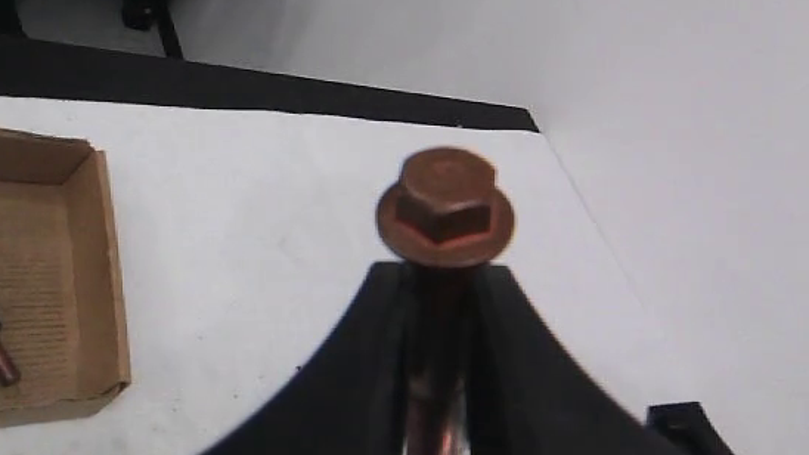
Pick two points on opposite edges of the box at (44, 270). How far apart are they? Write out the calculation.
True size ≈ 15.7 cm
Edges: (44, 138), (44, 420)
Size in pixels = 420 - 138 = 282 px
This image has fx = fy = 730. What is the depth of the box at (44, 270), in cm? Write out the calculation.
Distance = focal length · true size / size in pixels = 730 · 15.7 / 282 = 40.6 cm
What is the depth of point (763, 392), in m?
0.724
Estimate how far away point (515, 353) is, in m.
0.087
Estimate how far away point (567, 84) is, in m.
0.890
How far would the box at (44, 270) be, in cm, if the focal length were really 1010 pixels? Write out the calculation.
Distance = focal length · true size / size in pixels = 1010 · 15.7 / 282 = 56.2 cm
